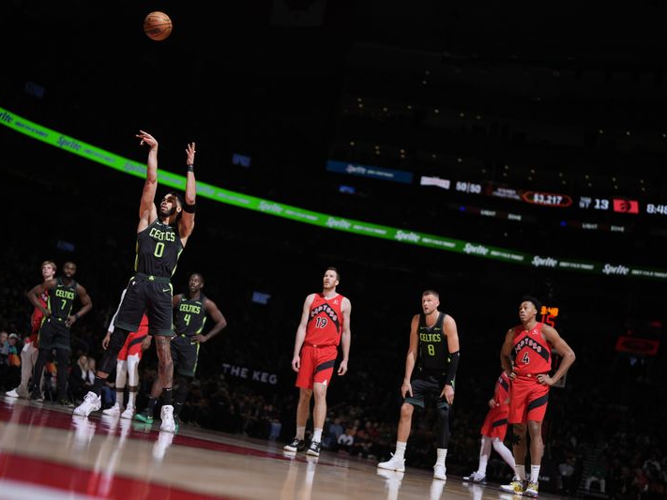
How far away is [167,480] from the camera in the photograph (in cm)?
350

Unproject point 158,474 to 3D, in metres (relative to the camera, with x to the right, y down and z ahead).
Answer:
(-0.85, 1.09, 3.69)

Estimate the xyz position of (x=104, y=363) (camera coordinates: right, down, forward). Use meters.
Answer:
(-2.36, 1.17, 7.81)

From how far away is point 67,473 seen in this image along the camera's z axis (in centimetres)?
313

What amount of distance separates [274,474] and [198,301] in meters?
6.74

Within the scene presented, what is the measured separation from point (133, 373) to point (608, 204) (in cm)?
2473

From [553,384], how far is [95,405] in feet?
17.5

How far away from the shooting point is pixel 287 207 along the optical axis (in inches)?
1187

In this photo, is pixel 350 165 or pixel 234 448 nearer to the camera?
pixel 234 448

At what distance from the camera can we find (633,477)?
18.6 metres

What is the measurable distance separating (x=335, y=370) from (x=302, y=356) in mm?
18819

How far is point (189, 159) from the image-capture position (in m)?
7.97

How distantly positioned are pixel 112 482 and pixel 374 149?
3233 centimetres

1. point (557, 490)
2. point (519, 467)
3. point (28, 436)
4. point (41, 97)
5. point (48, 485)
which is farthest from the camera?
point (41, 97)

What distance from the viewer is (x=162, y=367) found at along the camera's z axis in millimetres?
8253

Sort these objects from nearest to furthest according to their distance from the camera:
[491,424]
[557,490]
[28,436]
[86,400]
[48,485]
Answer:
1. [48,485]
2. [28,436]
3. [86,400]
4. [491,424]
5. [557,490]

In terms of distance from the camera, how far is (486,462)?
11691 mm

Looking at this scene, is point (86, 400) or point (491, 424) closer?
point (86, 400)

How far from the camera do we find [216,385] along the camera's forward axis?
65.2 feet

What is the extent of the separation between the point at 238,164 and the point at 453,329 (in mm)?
23007

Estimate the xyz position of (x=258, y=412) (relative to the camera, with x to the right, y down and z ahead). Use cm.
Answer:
(-199, 430, 2008)

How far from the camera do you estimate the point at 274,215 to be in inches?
1194

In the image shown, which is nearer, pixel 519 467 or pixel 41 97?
pixel 519 467
